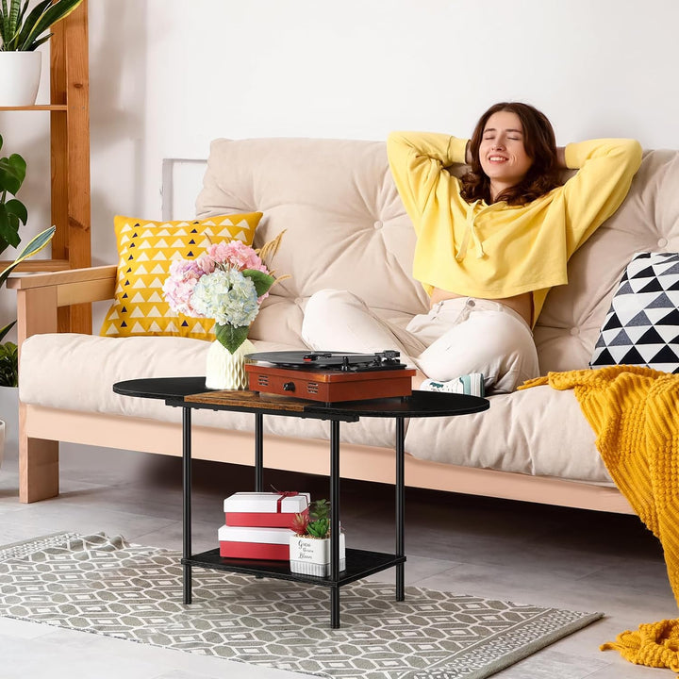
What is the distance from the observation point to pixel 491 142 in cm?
539

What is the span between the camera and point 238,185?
19.7ft

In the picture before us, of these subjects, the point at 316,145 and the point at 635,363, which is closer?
the point at 635,363

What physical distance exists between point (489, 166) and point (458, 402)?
1717 mm

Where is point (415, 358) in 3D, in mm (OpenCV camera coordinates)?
(179, 46, 4803)

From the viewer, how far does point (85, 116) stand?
7.01m

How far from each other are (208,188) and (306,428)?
1.69 m

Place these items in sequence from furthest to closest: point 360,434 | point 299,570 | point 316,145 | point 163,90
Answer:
point 163,90
point 316,145
point 360,434
point 299,570

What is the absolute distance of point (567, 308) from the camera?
5213mm

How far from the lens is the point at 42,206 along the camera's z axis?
25.1 feet

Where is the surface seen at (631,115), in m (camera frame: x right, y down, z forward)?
(0.83, -0.64, 5.80)

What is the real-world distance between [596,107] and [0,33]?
2120 millimetres

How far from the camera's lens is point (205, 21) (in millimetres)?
6975

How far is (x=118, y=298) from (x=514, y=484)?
1.81 m

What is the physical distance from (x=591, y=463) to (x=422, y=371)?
74 cm

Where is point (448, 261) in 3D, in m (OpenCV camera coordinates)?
(0.28, -0.20, 5.27)

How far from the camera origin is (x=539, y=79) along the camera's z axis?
6021mm

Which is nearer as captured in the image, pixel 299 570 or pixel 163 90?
pixel 299 570

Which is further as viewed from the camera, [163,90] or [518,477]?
[163,90]

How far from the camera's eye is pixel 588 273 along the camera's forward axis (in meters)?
5.16

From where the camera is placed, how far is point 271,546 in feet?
12.8

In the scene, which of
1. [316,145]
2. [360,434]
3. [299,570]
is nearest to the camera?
[299,570]

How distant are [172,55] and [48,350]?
2.19 meters
